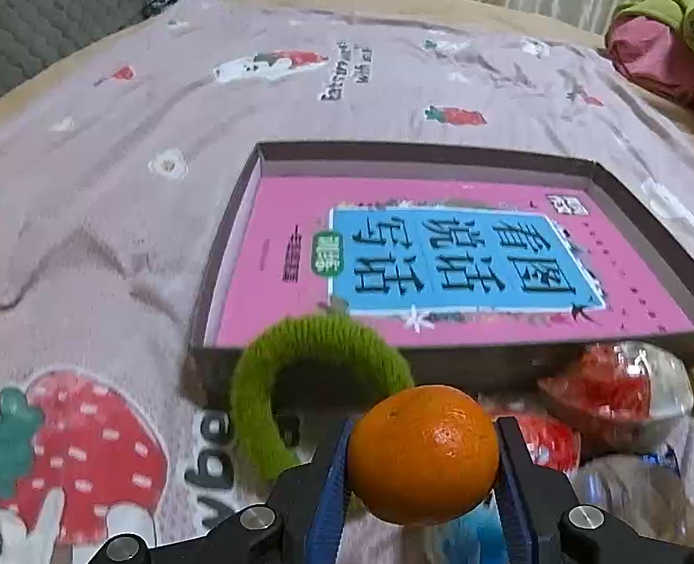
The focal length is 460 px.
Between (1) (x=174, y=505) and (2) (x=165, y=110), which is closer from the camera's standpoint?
(1) (x=174, y=505)

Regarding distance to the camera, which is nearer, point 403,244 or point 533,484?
point 533,484

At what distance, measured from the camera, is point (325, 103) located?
0.499 m

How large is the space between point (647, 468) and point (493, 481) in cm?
8.7

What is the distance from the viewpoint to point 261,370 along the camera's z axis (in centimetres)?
17.0

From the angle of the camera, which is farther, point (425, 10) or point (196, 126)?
point (425, 10)

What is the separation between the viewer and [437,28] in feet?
2.679

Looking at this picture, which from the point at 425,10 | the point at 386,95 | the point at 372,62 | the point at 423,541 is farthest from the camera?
the point at 425,10

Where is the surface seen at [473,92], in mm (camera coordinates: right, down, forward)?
(162, -258, 572)

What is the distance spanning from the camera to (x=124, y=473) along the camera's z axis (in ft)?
0.561

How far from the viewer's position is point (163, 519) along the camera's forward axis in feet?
0.524

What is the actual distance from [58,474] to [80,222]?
0.199 meters

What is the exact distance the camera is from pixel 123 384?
205 mm

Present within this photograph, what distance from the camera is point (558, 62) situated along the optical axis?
744mm

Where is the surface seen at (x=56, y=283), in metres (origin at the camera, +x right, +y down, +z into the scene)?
(-0.198, -0.002, 0.269)

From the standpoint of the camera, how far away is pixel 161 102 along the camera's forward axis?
47.0 centimetres

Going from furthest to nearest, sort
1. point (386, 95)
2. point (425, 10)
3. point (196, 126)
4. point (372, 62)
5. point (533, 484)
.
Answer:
point (425, 10) > point (372, 62) > point (386, 95) > point (196, 126) > point (533, 484)

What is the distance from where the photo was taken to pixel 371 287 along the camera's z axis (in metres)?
0.269

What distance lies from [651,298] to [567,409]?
0.147 meters

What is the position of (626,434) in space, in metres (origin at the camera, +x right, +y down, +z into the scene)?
(0.116, 0.064, 0.161)

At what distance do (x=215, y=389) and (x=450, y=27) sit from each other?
0.885 meters

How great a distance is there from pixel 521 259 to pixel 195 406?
0.730 ft

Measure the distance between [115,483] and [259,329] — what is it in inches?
4.22
